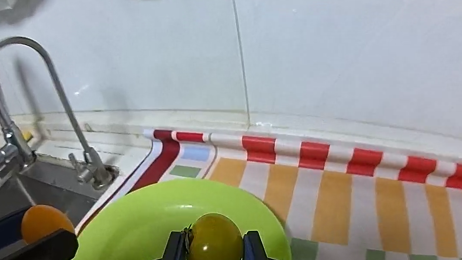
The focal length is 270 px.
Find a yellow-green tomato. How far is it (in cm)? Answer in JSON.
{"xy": [215, 244], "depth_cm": 10.8}
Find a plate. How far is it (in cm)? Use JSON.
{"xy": [123, 246], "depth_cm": 26.5}
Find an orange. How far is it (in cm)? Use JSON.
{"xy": [43, 220], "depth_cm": 13.1}
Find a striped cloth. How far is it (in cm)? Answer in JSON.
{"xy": [403, 216], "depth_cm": 23.7}
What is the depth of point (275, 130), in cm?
32.8
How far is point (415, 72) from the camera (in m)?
0.215
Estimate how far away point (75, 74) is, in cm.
40.5
